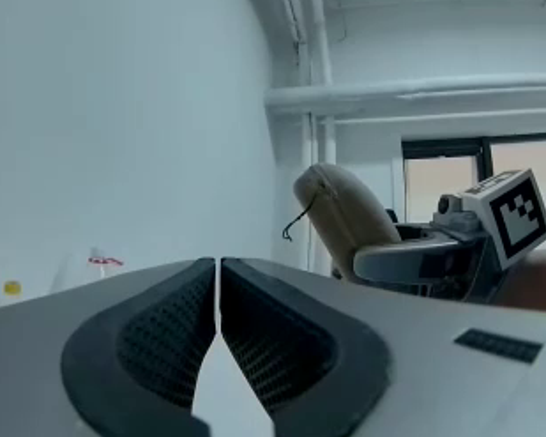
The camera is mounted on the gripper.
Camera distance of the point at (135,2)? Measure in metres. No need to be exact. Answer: 0.54 m.
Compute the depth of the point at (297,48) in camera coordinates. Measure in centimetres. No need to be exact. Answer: 219 cm.
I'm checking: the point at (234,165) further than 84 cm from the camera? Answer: Yes.
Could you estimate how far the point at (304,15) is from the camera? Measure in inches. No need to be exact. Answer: 78 in.
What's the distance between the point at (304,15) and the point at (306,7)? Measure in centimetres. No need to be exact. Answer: 7 cm.
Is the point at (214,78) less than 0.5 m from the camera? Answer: No.
